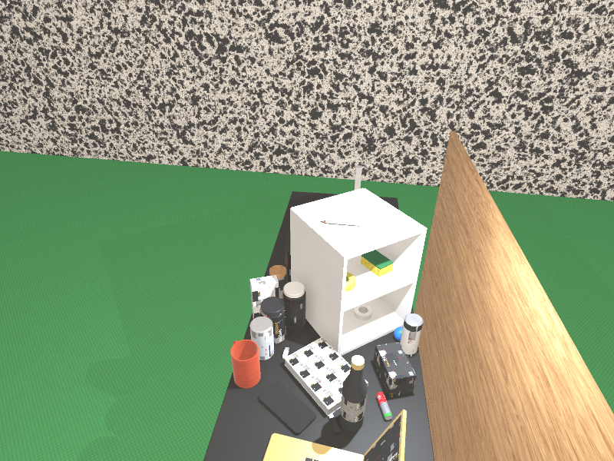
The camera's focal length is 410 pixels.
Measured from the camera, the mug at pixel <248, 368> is 110 centimetres away.
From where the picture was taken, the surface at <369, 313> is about 136 centimetres away.
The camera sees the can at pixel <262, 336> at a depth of 117 centimetres.
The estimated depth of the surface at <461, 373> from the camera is 148 centimetres.
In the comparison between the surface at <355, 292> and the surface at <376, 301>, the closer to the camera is the surface at <355, 292>.
